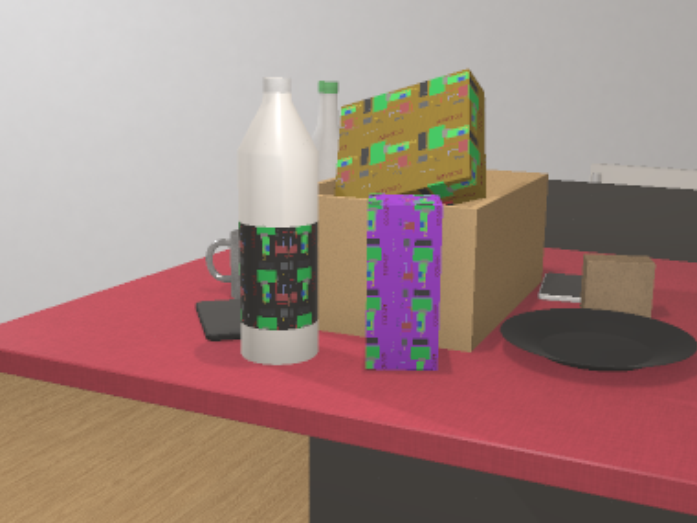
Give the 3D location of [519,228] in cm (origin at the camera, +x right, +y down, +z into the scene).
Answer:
(23.5, -4.5, 115.9)

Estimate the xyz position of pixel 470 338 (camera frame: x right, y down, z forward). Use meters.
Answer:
(0.143, 0.090, 0.993)

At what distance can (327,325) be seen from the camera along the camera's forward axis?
3.515 ft

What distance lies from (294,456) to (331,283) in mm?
1603

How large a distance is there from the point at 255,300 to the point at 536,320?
14.35 inches

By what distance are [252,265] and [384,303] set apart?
0.492ft

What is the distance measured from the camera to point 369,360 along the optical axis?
93.6 cm

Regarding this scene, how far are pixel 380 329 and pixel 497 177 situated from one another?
483 millimetres

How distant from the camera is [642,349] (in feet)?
3.266

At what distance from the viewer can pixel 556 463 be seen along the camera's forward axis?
2.400 feet

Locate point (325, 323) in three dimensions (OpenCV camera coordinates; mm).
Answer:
(-29, 78, 1072)

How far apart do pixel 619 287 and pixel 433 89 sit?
36.7cm

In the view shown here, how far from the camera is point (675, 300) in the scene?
1.227 meters

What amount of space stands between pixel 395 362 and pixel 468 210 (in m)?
0.191

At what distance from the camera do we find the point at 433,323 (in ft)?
3.030

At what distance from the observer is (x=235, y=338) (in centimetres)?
103.8

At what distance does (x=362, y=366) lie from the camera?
3.118ft

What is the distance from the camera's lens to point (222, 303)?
1.165 meters
